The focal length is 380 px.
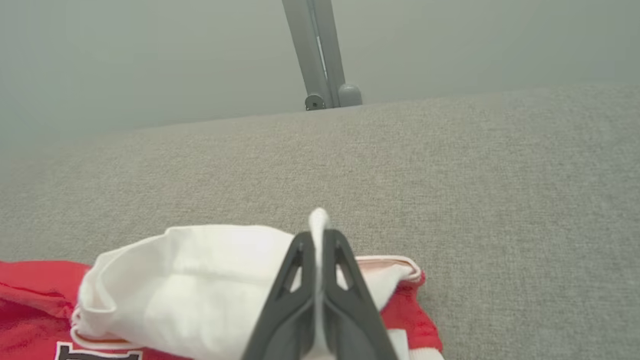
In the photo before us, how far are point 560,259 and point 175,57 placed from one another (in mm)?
651

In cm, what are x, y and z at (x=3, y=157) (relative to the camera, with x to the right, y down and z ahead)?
(-39.4, -2.9, 44.8)

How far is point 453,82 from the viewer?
0.599 meters

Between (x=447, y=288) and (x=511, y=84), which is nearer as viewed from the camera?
(x=447, y=288)

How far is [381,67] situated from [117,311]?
54.3 centimetres

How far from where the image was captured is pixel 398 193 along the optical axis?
0.810ft

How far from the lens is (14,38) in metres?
0.689

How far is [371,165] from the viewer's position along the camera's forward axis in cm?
27.5

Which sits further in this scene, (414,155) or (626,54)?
(626,54)

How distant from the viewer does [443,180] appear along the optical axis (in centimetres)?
24.8

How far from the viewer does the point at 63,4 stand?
0.629 meters

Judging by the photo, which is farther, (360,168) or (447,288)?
(360,168)

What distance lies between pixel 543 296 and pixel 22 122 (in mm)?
1057

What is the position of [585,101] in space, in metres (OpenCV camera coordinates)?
(0.198, -0.058, 0.290)

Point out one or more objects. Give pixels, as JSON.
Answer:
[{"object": "white sleeve", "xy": [197, 282]}]

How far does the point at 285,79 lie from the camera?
2.135 ft

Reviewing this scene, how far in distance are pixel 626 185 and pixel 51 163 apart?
50.0 cm

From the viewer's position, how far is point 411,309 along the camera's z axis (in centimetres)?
17.3
